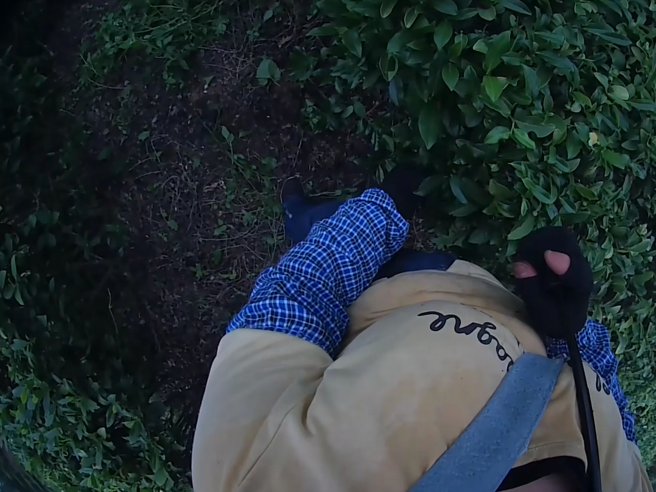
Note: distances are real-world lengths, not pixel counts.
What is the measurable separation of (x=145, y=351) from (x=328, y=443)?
1681mm

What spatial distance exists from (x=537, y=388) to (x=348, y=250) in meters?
0.240

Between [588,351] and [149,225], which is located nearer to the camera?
[588,351]

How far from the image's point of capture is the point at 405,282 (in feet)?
1.043

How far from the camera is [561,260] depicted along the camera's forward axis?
0.626 ft

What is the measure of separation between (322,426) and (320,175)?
3.388ft

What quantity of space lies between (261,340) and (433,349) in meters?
0.130

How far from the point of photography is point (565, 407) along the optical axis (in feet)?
0.436

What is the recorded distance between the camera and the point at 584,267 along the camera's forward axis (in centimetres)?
19.3

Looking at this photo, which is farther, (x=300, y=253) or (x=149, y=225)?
(x=149, y=225)

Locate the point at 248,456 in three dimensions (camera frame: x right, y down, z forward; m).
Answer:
(-0.048, 0.105, 0.122)

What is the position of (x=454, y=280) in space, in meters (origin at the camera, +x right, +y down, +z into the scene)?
(0.138, 0.037, 0.306)

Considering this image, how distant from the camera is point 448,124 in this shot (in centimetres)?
35.9

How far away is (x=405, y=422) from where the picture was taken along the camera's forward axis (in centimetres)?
13.8

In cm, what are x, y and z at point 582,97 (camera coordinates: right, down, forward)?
(26.4, -17.6, 20.6)

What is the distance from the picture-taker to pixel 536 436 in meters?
0.126

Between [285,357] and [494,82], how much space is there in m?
0.312

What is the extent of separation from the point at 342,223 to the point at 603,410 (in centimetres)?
33.0

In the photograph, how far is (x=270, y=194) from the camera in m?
1.125

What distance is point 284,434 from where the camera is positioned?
0.427 feet
